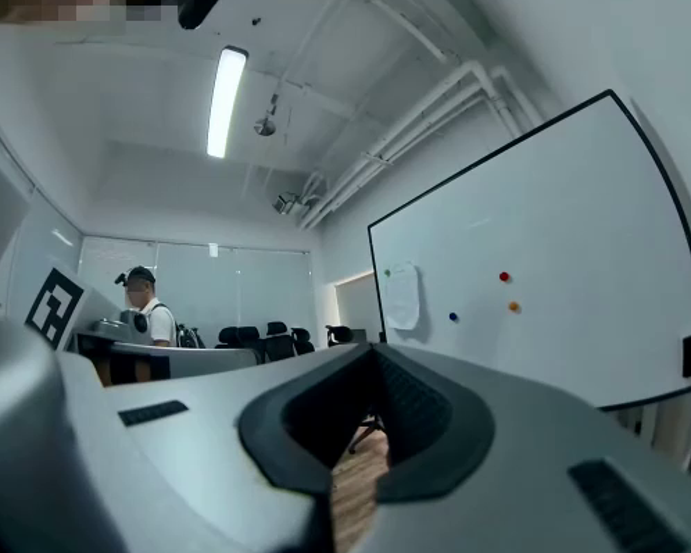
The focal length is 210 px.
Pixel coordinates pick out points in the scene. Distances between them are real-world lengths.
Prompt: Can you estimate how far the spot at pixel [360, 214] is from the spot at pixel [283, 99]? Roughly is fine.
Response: The distance is about 1.8 m.

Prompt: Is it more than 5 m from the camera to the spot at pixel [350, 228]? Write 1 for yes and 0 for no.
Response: 0

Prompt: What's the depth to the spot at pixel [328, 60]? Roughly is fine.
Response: Somewhere near 1.5 m.

